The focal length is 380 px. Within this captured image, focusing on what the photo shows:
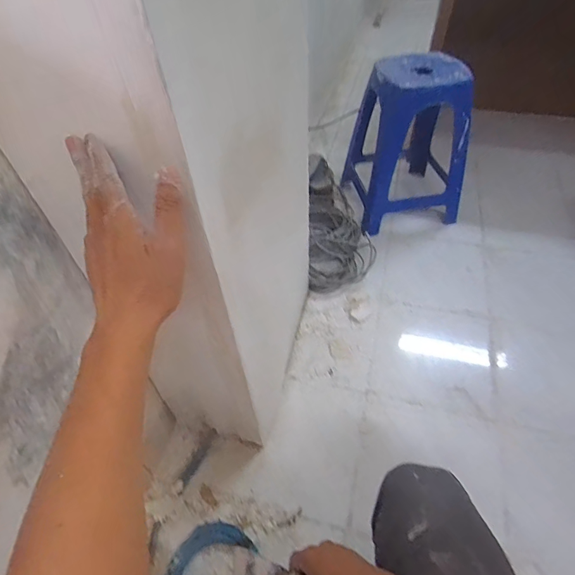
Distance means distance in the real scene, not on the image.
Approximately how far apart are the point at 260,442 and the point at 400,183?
3.877 feet

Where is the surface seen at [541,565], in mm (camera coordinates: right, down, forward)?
(475, 519, 716)

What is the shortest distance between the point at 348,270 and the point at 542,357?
0.562 meters

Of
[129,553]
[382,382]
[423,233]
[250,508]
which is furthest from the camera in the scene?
[423,233]

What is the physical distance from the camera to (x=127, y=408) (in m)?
0.270

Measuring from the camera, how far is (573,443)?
2.812ft

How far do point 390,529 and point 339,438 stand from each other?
34.9cm

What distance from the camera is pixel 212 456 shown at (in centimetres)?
86.0

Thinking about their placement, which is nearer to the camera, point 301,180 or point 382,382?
point 301,180

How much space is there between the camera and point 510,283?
113.0 centimetres

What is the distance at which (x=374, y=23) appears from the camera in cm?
242.4

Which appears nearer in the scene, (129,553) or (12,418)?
(129,553)

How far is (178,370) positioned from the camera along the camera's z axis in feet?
2.260

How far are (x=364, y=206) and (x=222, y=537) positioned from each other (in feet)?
3.305

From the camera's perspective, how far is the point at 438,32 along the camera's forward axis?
123.4cm

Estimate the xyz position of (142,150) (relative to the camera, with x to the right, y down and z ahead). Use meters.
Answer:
(-0.129, -0.122, 0.340)

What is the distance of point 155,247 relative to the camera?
299mm

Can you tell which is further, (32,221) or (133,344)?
(32,221)

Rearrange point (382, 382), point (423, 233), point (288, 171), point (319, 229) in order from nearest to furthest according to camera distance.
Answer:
1. point (288, 171)
2. point (382, 382)
3. point (319, 229)
4. point (423, 233)

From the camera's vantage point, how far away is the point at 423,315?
1.083m

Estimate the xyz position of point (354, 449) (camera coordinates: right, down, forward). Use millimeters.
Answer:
(151, 366, 864)

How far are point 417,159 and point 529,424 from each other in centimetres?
97.1

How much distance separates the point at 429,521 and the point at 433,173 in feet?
3.899
